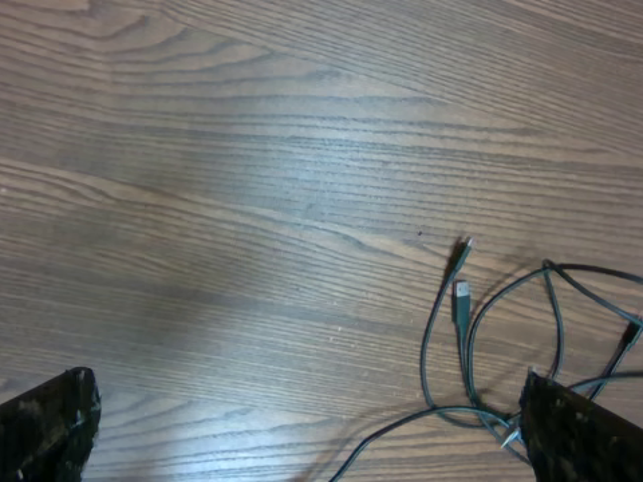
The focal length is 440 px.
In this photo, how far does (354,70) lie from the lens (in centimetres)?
34.6

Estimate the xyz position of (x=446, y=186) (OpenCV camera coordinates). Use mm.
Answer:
(107, -46, 373)

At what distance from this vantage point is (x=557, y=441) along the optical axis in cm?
8.2

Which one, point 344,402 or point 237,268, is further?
point 344,402

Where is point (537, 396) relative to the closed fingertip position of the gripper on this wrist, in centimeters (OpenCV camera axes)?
(4.7, -0.1, -0.5)

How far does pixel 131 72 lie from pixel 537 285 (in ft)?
1.268

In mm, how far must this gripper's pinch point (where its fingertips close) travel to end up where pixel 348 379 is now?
296

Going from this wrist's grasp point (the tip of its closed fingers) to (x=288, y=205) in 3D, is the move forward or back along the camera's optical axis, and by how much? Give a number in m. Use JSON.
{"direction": "forward", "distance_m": 0.254}

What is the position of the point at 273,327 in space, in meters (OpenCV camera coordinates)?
(-0.039, 0.071, 0.358)

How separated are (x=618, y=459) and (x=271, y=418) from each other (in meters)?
0.334

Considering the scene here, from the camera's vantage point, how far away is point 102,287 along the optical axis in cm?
32.9

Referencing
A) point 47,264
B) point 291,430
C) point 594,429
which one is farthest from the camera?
point 291,430

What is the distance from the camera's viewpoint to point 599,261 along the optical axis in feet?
1.351

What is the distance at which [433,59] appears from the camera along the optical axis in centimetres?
35.7

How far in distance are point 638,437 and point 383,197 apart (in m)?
0.304

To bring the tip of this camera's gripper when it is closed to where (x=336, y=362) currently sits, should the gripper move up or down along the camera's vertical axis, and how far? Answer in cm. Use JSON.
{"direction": "down", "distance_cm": 7.0}

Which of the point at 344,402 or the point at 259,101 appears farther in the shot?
the point at 344,402

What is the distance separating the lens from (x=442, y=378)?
15.53 inches

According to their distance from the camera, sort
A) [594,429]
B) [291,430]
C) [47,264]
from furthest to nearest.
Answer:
[291,430], [47,264], [594,429]

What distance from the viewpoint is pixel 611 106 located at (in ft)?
1.295

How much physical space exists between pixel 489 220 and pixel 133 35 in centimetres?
32.2

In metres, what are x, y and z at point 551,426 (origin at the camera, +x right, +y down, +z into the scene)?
(0.045, 0.036, 0.085)

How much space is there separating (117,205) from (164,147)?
5.6cm

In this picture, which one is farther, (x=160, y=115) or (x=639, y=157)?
(x=639, y=157)

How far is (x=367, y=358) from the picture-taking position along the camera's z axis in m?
0.378

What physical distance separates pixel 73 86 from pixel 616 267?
19.44 inches

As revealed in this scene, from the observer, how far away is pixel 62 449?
82 millimetres
